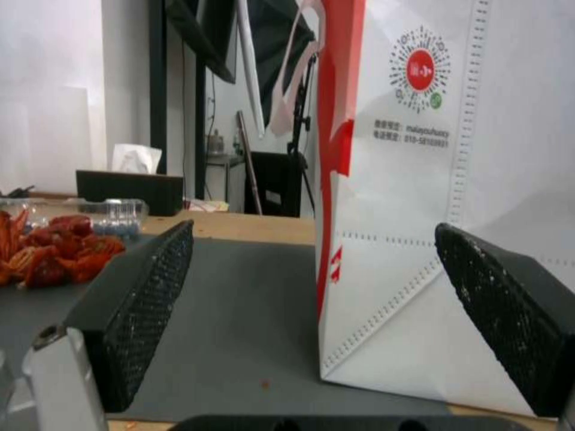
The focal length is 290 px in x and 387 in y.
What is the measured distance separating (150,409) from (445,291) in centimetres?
24.0

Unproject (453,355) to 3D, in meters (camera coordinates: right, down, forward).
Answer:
(0.135, 0.086, 0.230)

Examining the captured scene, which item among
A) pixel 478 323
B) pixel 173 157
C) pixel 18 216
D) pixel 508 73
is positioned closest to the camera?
pixel 478 323

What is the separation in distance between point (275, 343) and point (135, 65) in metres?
0.903

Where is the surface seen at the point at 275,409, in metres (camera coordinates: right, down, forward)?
(-0.008, 0.116, 0.226)

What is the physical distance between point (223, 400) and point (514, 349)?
0.684 feet

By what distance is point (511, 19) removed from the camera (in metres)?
0.201

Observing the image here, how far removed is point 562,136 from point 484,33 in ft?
0.258

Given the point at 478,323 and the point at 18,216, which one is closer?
the point at 478,323

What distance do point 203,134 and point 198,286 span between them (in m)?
1.104

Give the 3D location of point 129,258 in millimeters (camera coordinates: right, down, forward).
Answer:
(-49, 11, 90)

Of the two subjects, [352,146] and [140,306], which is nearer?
[140,306]

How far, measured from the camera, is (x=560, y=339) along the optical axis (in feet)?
0.219

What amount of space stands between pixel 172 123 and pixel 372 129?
1.044 meters

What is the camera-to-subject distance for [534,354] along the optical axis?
74 millimetres

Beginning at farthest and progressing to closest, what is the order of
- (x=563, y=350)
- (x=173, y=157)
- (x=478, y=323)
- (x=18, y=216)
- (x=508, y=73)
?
(x=173, y=157), (x=18, y=216), (x=508, y=73), (x=478, y=323), (x=563, y=350)

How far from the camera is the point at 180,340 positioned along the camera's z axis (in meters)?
0.295

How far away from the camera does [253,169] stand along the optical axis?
9.046ft

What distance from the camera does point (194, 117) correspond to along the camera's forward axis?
1350mm

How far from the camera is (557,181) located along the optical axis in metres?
0.207

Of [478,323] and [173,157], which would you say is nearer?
[478,323]

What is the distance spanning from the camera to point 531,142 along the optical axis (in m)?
0.207

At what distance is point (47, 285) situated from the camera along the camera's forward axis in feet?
1.185
